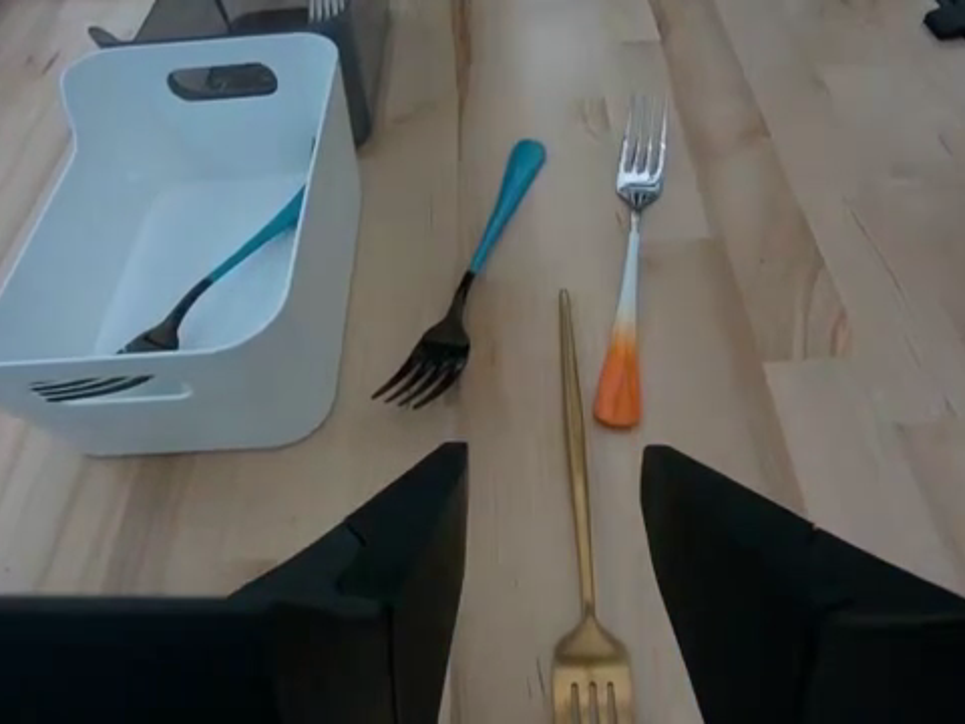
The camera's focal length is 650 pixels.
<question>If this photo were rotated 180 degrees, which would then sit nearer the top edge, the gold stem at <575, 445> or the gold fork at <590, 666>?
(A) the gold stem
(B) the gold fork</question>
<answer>(B) the gold fork</answer>
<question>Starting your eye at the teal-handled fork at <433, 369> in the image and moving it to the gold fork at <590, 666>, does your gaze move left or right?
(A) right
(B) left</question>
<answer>(A) right</answer>
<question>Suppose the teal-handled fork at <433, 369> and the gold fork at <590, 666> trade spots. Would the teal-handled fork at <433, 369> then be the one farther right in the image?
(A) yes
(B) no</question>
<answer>(A) yes</answer>
